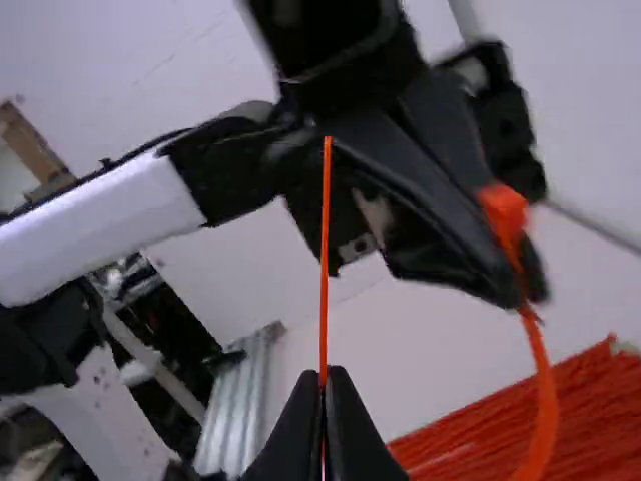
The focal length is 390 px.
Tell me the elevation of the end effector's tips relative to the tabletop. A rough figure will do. About 0.41 m
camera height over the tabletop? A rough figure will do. About 0.48 m
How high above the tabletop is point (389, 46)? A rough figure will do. About 0.47 m
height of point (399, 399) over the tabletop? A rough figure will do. About 0.00 m
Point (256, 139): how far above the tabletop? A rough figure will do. About 0.45 m
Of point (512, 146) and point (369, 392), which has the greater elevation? Point (512, 146)
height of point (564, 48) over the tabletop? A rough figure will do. About 0.31 m
